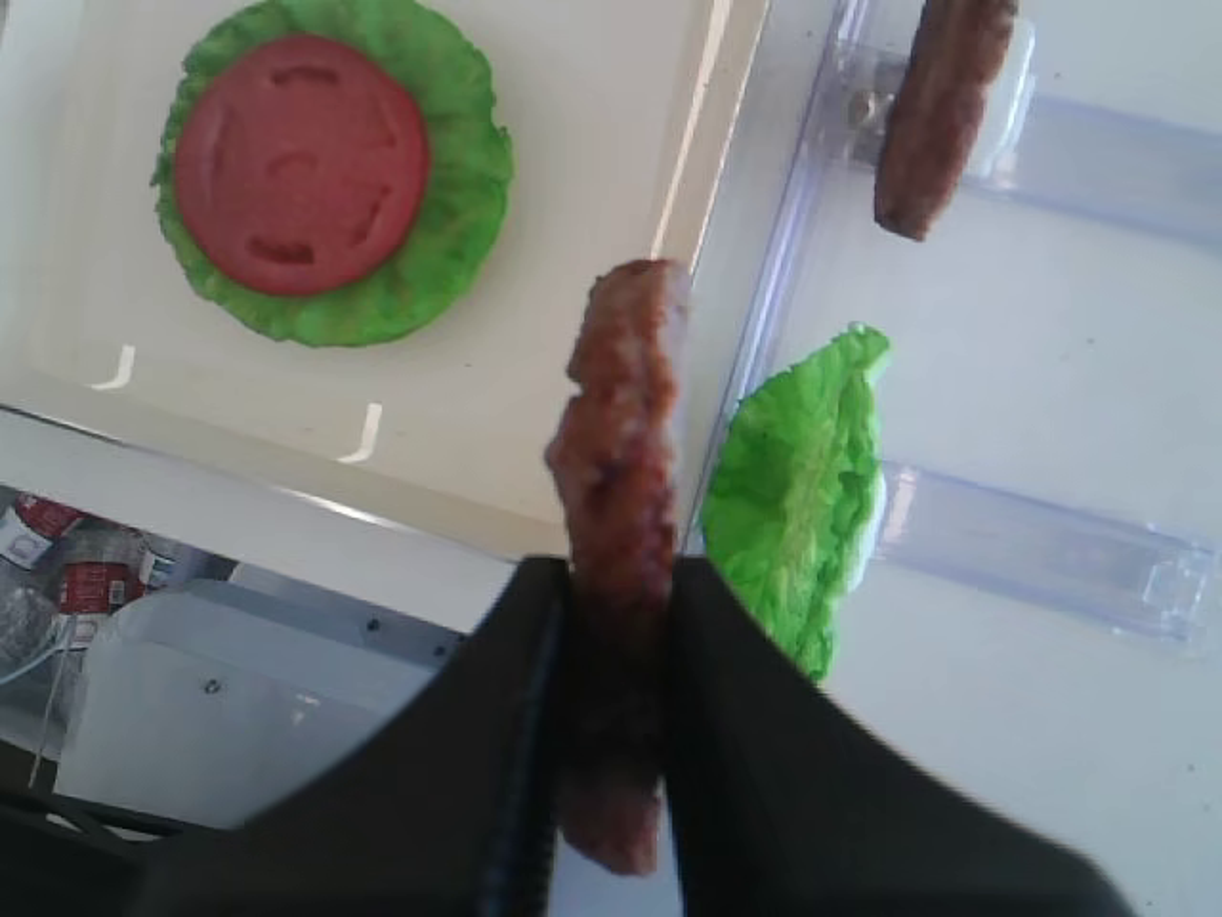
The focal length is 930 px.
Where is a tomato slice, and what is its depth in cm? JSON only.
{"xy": [302, 148], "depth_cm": 30.2}
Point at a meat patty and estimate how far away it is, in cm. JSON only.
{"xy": [961, 46], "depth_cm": 21.4}
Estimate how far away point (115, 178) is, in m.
0.34
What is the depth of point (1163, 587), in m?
0.30
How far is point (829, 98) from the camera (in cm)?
30.7
